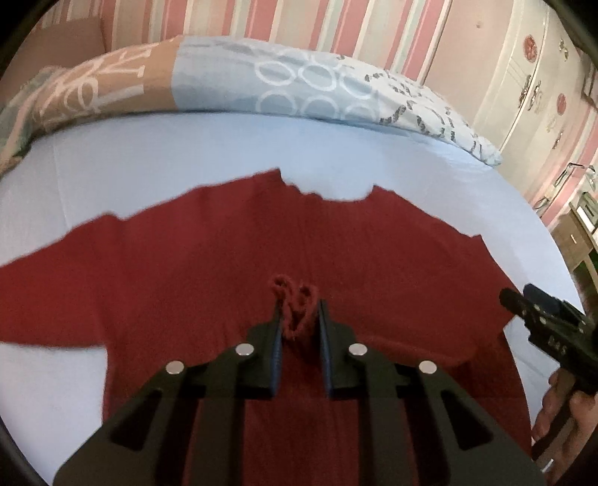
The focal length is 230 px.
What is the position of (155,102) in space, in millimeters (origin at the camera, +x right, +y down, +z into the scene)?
(-325, -325, 370)

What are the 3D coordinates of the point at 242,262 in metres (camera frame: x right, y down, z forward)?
(-0.049, 0.014, 0.194)

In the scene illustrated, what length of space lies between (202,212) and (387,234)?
0.679 ft

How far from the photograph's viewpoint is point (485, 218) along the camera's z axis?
0.381m

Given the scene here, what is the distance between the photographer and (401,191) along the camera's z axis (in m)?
0.348

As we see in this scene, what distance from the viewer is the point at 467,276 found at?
0.232m

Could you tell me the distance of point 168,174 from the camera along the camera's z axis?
0.871 ft

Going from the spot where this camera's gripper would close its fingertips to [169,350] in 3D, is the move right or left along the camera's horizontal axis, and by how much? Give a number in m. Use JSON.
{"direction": "left", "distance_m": 0.091}

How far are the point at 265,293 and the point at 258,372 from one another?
0.115 m

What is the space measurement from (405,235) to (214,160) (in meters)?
0.277

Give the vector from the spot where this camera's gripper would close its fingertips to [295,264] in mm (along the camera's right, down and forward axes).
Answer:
(-3, -19, 73)

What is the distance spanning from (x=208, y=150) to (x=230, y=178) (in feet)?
0.290

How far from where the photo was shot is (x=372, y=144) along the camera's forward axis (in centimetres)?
45.5

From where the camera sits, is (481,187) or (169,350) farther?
(481,187)

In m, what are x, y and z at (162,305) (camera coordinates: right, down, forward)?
(-0.106, 0.046, 0.150)

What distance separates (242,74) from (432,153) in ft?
1.712

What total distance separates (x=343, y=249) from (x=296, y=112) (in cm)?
39.1

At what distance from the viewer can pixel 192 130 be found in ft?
1.174

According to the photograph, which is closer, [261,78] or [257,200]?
[257,200]

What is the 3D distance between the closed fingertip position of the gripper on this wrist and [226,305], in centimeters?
6.6

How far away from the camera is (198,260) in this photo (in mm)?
186

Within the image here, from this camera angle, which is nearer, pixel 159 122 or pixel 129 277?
pixel 129 277

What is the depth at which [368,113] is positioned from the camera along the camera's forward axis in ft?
1.579

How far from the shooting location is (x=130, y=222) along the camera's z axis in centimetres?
19.8

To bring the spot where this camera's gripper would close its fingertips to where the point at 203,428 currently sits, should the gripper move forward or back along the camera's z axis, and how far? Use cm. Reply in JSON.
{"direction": "back", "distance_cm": 9.1}

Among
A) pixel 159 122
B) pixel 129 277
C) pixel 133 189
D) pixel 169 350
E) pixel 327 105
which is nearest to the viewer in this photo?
pixel 169 350

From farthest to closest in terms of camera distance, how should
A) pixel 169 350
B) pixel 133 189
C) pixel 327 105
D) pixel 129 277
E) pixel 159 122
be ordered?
pixel 327 105 > pixel 159 122 > pixel 133 189 > pixel 129 277 > pixel 169 350
